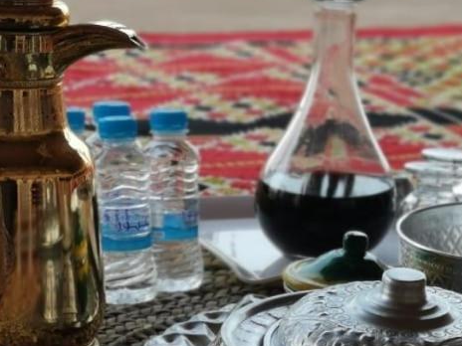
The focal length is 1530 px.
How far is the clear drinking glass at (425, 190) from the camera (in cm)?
135.3
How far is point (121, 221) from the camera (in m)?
1.28
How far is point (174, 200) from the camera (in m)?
1.33
